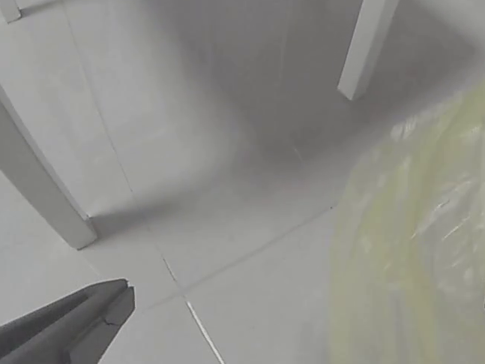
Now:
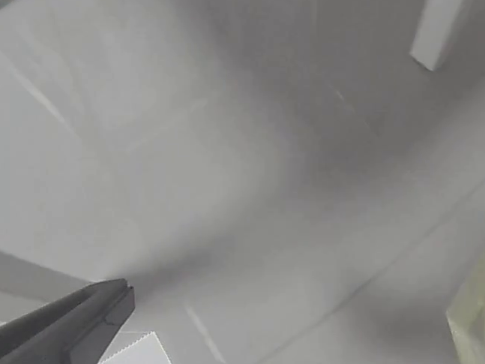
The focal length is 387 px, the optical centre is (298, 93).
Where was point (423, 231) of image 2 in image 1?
[330, 205]
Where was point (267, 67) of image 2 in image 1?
[232, 86]
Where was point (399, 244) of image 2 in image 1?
[311, 211]
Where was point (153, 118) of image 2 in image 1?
[145, 110]
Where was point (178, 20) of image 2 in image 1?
[170, 46]
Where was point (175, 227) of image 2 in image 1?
[153, 184]
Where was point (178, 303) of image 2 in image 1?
[148, 235]
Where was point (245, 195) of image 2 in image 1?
[206, 168]
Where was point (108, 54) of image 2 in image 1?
[114, 62]
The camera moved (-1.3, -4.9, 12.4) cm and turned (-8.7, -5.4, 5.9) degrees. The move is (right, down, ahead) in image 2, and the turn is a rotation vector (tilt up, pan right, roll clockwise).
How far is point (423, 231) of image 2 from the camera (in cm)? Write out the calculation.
In image 1: (330, 205)
Lens distortion: too large to triangulate
Depth by eye ~ 25.6 cm
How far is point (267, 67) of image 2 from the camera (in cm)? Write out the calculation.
In image 1: (232, 86)
Lens distortion: small
Without the rotation = (232, 86) rotated by (8.7, 5.4, -5.9) degrees = (265, 32)
Shift in y = 32 - 67 = -35 px
Pixels from centre = 32 - 93 = -61 px
Depth = (focal length * move down - pixels from centre * move ahead) / shift = (387 * (-4.9) - (-61) * 12.4) / (-35) = (-1896.3 - (-756.4)) / (-35) = -1139.9 / (-35) = 32.6 cm
